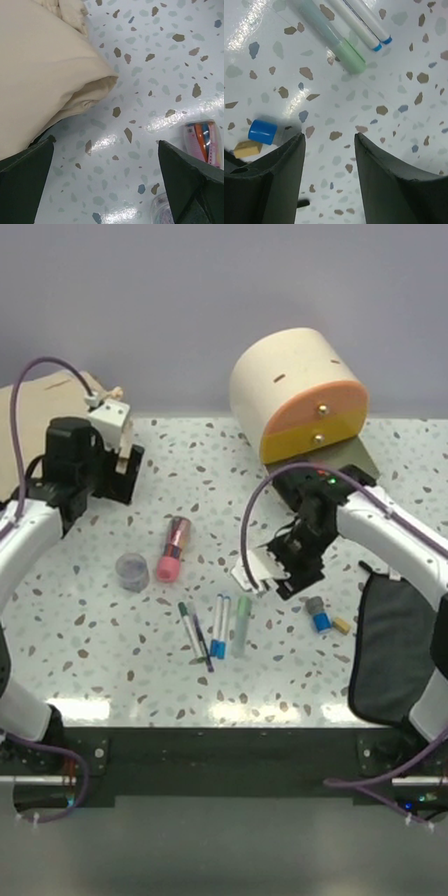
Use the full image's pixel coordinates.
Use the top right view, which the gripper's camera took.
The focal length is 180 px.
From the tips of the fingers, how far is it to the green-capped pen at x=336, y=44?
[A] 21.2 cm [B] 12.4 cm

[B] 12.4 cm

